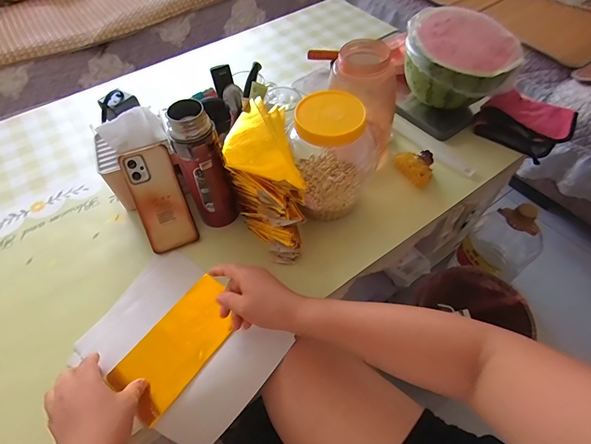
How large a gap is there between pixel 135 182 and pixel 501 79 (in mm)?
632

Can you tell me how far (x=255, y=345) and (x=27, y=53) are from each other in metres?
1.20

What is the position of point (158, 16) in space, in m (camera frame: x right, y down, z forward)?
(-0.484, -0.725, 1.227)

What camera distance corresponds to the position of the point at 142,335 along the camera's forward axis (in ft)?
1.64

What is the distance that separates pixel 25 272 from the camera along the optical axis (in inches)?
21.93

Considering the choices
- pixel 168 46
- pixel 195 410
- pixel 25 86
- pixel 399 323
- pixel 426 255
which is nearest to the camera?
pixel 399 323

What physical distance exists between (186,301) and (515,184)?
3.947 ft

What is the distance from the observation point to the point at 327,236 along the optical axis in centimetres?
60.2

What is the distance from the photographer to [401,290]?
2.985 ft

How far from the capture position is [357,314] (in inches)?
15.87

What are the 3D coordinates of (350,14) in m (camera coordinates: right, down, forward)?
(0.161, -0.610, 1.022)

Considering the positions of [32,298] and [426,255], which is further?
[426,255]

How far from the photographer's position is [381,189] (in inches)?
24.54

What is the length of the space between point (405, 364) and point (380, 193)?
1.047ft

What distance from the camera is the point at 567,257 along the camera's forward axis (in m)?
1.10

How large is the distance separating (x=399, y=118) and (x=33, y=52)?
3.724ft

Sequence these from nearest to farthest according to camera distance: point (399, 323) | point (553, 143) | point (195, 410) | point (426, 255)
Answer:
point (399, 323) → point (195, 410) → point (553, 143) → point (426, 255)

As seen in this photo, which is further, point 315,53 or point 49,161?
point 315,53

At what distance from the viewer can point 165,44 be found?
4.198ft

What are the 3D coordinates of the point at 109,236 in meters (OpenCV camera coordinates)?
(-0.316, 0.025, 0.590)

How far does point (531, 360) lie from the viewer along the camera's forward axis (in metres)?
0.31

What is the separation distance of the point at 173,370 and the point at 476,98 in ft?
2.21

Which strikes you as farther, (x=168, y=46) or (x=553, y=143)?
(x=168, y=46)
